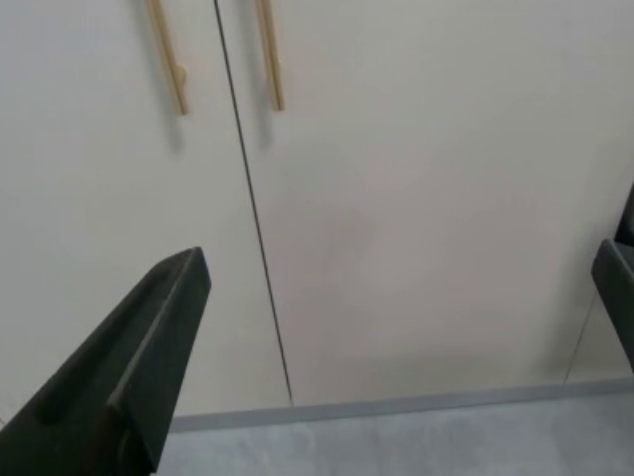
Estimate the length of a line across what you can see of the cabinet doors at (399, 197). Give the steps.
Actual size ≈ 38.3 cm
Edge pixels: (255, 197), (626, 197)
Apparent size = 626 - 255 = 371 px
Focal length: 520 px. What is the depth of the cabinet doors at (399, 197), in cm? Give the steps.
Depth = focal length · actual size / apparent size = 520 · 38.3 / 371 = 53.7 cm
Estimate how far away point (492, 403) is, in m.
0.822
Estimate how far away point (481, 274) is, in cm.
59.0
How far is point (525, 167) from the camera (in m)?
0.506
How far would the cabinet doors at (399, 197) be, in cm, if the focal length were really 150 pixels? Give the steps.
Depth = focal length · actual size / apparent size = 150 · 38.3 / 371 = 15.5 cm
